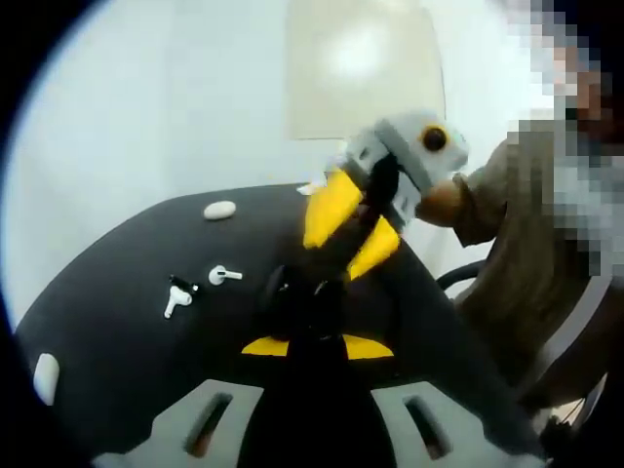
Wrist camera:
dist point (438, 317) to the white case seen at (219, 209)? The segment joining point (438, 317) and the white case seen at (219, 209) has a length of 37.1 centimetres.
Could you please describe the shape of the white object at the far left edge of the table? It has an elongated shape with rounded ends.
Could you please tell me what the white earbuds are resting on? The black tabletop
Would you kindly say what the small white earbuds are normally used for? They are normally used for listening to audio.
